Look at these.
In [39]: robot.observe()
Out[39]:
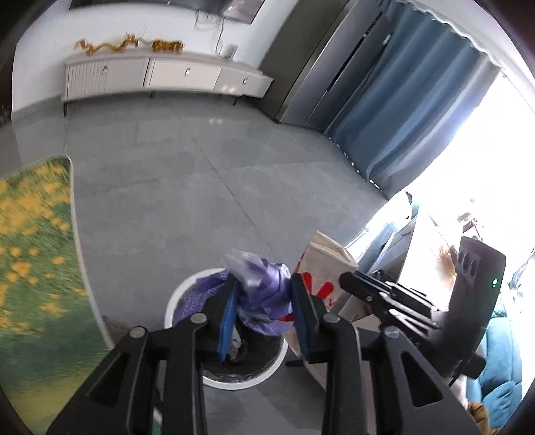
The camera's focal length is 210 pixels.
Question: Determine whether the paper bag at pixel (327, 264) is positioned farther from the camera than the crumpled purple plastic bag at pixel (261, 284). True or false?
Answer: true

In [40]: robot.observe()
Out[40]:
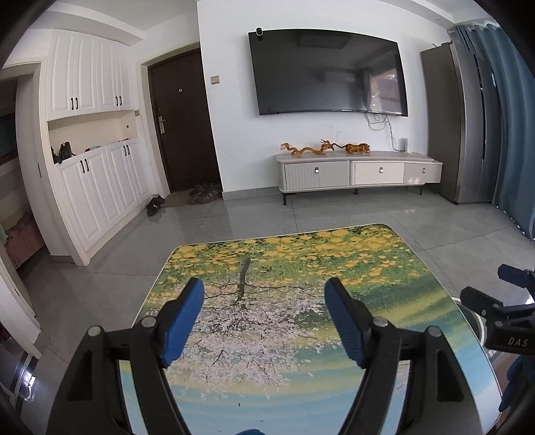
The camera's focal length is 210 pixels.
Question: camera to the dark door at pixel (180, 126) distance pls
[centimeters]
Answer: around 231.6 centimeters

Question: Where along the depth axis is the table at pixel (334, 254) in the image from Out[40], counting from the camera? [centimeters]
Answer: around 42.8 centimeters

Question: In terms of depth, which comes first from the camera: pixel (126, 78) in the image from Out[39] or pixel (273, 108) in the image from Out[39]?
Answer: pixel (126, 78) in the image from Out[39]

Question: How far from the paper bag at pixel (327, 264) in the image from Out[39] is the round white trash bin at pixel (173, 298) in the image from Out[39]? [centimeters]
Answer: around 28.5 centimeters

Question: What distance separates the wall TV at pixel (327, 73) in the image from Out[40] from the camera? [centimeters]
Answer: around 144.5 centimeters

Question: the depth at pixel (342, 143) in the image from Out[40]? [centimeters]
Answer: around 181.3 centimeters

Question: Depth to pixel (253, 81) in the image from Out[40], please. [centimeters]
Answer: around 157.1 centimeters

